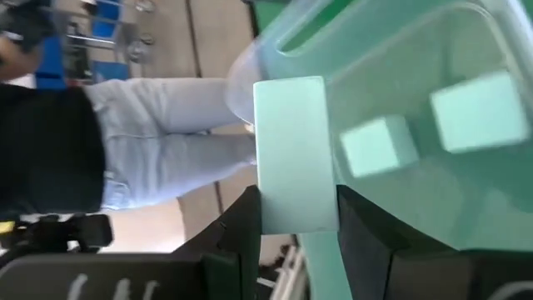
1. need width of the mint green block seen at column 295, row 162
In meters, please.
0.026m
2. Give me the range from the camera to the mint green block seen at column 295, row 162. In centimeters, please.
9.6cm
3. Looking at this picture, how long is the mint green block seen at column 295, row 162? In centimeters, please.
5.6cm
